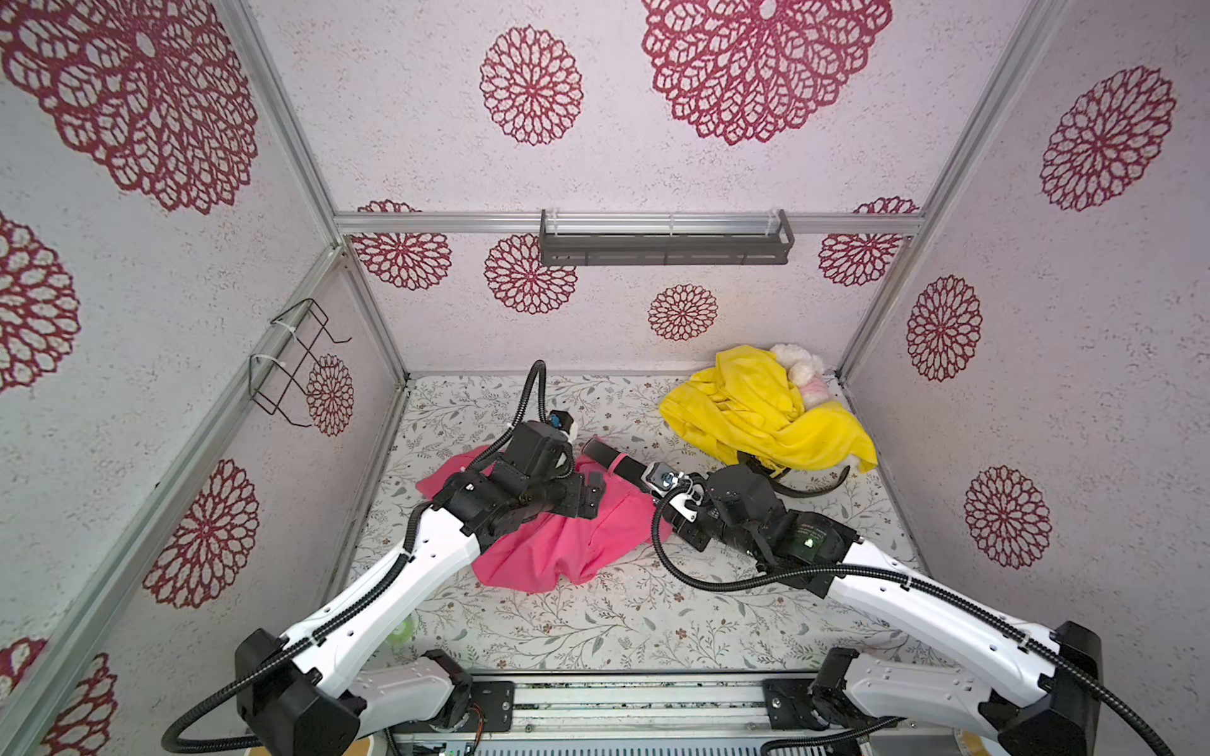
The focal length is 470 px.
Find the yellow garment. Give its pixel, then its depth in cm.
(747, 404), 101.0 cm
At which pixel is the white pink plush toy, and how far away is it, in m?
(805, 368), 1.025 m
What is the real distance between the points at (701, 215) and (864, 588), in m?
0.75
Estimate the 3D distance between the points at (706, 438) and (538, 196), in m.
0.62
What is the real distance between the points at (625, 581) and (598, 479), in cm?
31.1
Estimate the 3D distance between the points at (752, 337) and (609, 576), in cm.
69.4
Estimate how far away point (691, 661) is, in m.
0.80
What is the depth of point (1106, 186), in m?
0.63
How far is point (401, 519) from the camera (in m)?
0.97
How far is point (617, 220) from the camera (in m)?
0.93
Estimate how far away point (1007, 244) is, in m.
0.78
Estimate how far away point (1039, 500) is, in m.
0.73
